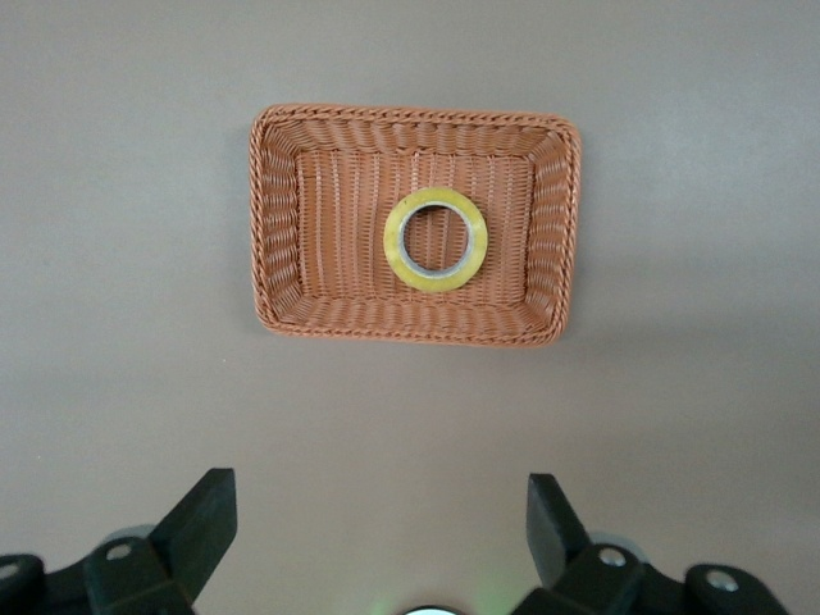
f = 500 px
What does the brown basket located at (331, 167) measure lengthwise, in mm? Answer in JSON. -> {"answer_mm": 347}
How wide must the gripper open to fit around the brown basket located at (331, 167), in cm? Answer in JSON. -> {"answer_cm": 24.2}
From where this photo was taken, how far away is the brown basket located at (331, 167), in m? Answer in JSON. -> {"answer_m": 0.574}
